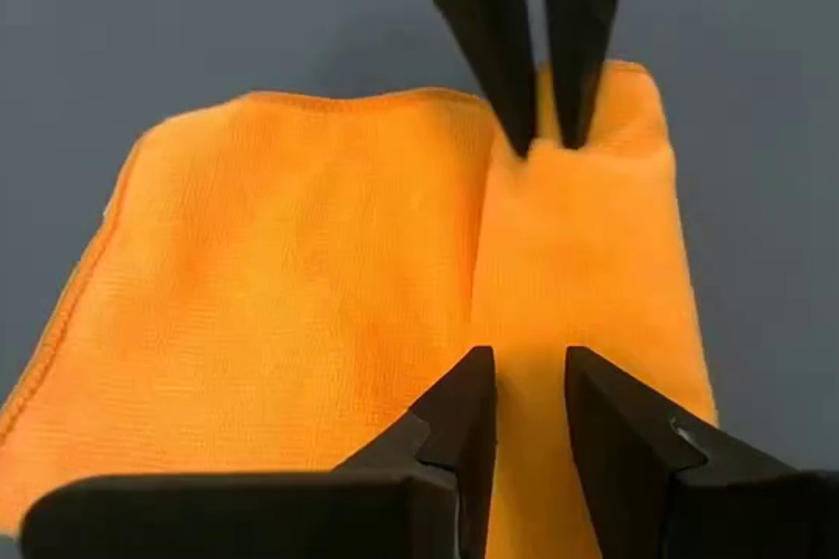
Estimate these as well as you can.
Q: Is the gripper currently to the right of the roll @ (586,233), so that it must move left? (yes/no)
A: No.
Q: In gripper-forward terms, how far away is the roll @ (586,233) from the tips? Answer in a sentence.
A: Measured along the approach axis, the fingertips are short of the roll @ (586,233) by 0.031 m.
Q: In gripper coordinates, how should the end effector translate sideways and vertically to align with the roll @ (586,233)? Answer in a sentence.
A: To line the gripper up with the roll @ (586,233) in its own frame, it should move 0.017 m right and 0.023 m up.
